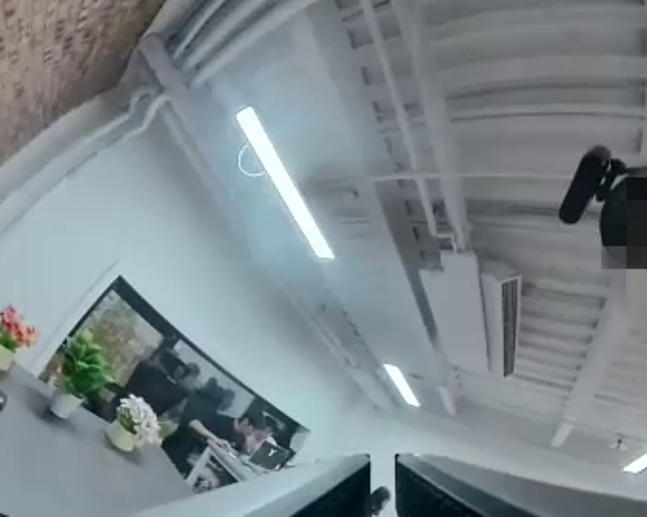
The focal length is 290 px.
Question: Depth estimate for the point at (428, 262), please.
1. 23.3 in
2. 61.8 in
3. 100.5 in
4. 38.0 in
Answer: 3.

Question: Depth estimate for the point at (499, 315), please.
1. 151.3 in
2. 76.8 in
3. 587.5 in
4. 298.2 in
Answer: 2.

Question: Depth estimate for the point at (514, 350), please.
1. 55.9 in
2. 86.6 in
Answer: 2.

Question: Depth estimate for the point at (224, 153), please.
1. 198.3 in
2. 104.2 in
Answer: 2.

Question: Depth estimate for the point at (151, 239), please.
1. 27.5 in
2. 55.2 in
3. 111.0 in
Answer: 3.

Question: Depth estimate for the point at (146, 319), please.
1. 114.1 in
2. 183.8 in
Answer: 1.

